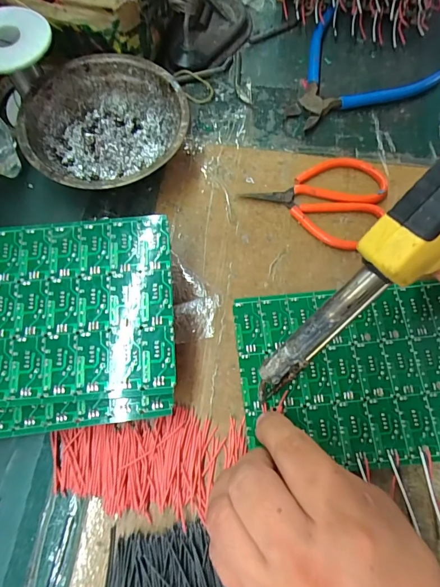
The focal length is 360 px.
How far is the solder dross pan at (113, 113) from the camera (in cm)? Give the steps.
Opposite edges: (16, 122), (190, 121)
Actual size ≈ 14.3 cm
Size in pixels = √((190 − 16)² + (122 − 121)²) = 174 px
Depth = focal length × actual size ÷ size in pixels = 360 × 14.3 ÷ 174 = 29.6 cm
